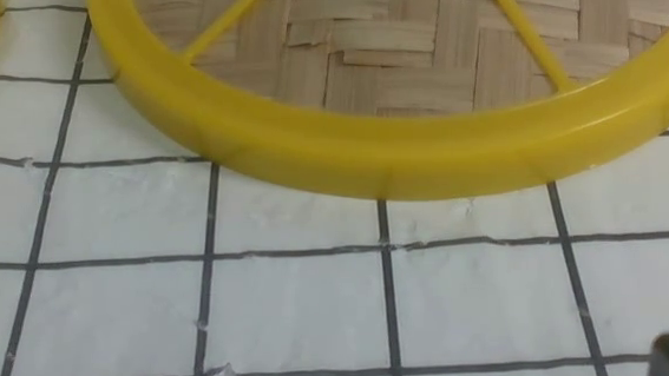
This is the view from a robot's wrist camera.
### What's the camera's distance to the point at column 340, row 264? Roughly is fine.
11 inches

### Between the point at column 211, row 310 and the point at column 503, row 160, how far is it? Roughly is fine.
4 inches

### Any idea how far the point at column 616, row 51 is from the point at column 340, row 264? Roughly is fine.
4 inches

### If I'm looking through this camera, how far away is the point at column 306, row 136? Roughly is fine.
12 inches

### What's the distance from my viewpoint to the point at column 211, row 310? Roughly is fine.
11 inches

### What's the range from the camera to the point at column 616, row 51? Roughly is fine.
12 inches

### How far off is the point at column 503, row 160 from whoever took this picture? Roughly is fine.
12 inches

